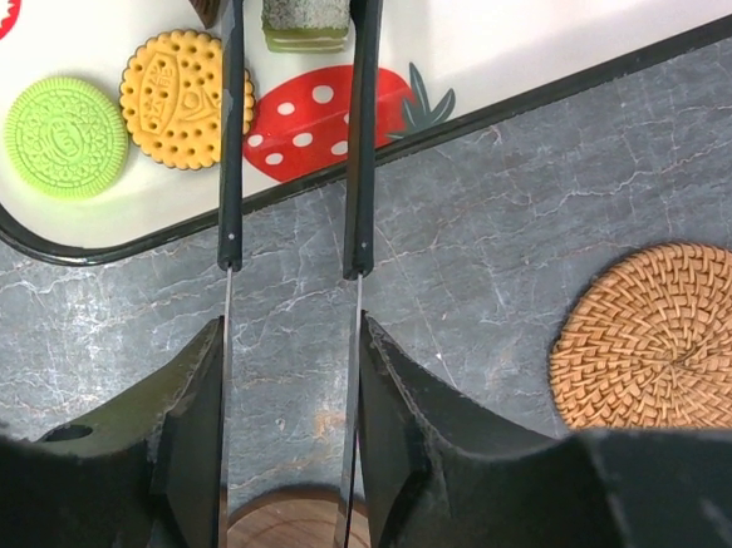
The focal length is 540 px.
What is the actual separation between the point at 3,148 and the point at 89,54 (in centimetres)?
4.7

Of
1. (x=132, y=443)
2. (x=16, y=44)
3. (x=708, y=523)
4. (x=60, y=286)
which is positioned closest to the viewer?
(x=708, y=523)

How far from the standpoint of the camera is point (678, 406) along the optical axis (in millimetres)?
244

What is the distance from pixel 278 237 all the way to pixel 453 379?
0.313 feet

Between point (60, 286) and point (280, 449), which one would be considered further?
point (280, 449)

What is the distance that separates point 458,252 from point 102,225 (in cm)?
14.0

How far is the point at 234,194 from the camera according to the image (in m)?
0.132

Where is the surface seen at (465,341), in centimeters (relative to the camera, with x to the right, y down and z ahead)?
(4.0, 2.8, 23.3)

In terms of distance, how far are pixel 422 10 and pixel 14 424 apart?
235 millimetres

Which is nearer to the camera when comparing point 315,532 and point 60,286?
point 60,286

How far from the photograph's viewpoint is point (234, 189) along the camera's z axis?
0.132m

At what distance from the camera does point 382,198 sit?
0.217 metres

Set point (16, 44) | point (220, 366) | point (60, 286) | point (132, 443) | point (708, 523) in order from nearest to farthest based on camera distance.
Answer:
point (708, 523), point (132, 443), point (220, 366), point (16, 44), point (60, 286)

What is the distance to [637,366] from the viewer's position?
23.8 cm

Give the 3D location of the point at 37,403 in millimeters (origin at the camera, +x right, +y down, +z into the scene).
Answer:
(-139, 55, 214)

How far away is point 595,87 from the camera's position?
8.64 inches

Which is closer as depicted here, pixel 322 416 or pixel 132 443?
pixel 132 443

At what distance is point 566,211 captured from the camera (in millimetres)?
228

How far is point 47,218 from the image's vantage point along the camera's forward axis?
0.621 ft

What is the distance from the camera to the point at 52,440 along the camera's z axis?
0.065m

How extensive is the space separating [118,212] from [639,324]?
0.212m

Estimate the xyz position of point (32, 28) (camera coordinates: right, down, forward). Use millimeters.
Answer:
(-122, -90, 183)
